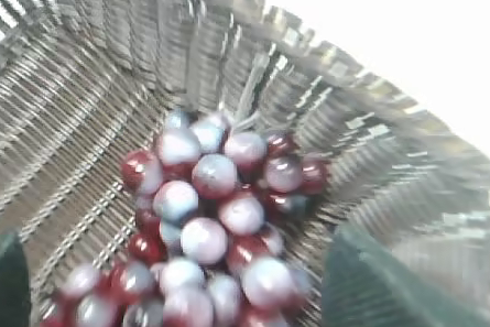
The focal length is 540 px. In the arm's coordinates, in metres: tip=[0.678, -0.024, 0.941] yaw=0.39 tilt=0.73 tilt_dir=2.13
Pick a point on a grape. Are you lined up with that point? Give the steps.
Grape: at (192, 270)
Spot straight below the gripper: (209, 294)
Error right in the picture ≈ -0.007 m
Error up in the picture ≈ 0.010 m
Picture right, in the arm's axes = (cos(yaw), sin(yaw)) = (cos(0.39), sin(0.39)) = (0.925, 0.380)
Picture up, in the arm's axes = (-sin(yaw), cos(yaw)) = (-0.380, 0.925)
Move = error right * picture right + error up * picture up = -0.007 * (0.925, 0.380) + 0.010 * (-0.380, 0.925) = (-0.010, 0.007) m
Target = tip + move = (0.678, -0.024) + (-0.010, 0.007) = (0.668, -0.017) m
Length of the move = sqrt((-0.010)^2 + 0.007^2) = 0.012 m
Lined up (within 0.02 m)? 0.012 < 0.02, so yes
